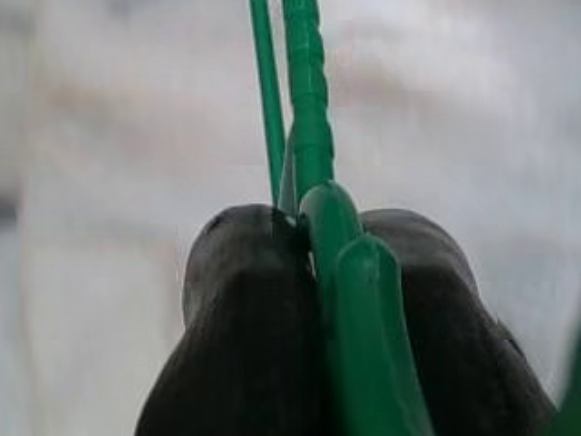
[request] The point at (538, 426) — depth in inches?
[reply] The distance between the camera and the point at (538, 426) comes out to 2.9 in.
[request] How much depth separates the point at (260, 371) from the point at (516, 168) in inches?
[reply] Behind the point at (260, 371), at a greater camera distance, sits the point at (516, 168), by 23.4 in.
[request] Guess how far the point at (19, 215) is from the lens. Report lengths in inches.
[reply] The depth at the point at (19, 215) is 28.9 in.
[request] Compute the depth of the point at (380, 120) in camera coordinates. Report lengths in inches.
[reply] Looking through the camera, the point at (380, 120) is about 26.6 in away.
[request] From the point at (260, 371), how far is the point at (516, 168) in inches?
[reply] The 3D distance between the point at (260, 371) and the point at (516, 168) comes to 24.8 in.
[request] i need the depth for the point at (86, 416)
Report lengths in inches.
[reply] The picture puts the point at (86, 416) at a depth of 27.8 in.
[request] What's the distance from my viewpoint to the point at (102, 237) in inches?
[reply] In camera coordinates, the point at (102, 237) has a depth of 28.0 in.
